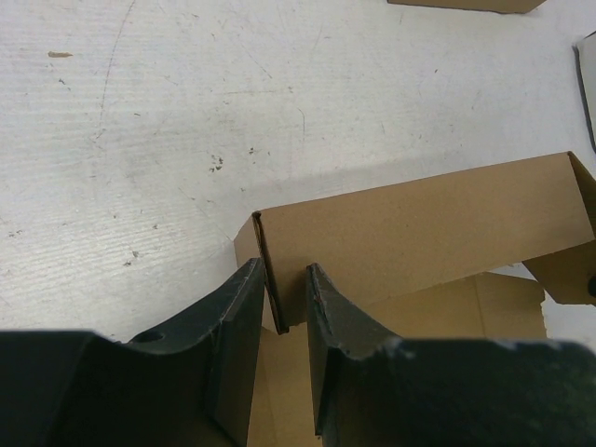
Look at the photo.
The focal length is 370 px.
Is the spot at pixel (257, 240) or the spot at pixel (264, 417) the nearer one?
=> spot at pixel (257, 240)
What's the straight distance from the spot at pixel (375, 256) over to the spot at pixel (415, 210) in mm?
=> 31
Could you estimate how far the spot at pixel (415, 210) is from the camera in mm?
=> 174
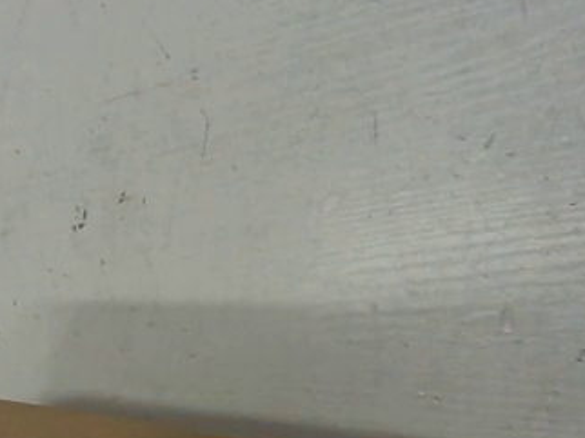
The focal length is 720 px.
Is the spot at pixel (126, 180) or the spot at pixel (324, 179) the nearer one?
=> spot at pixel (324, 179)
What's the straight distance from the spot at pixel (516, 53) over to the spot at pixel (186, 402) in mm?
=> 157
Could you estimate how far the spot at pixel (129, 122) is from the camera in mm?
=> 284
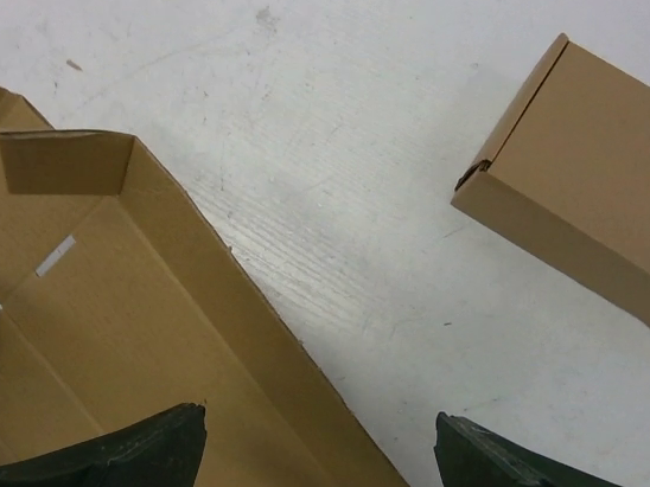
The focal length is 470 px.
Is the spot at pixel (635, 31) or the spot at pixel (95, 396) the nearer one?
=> spot at pixel (95, 396)
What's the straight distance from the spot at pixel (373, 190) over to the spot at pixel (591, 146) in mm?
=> 113
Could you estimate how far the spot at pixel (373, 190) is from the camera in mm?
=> 272
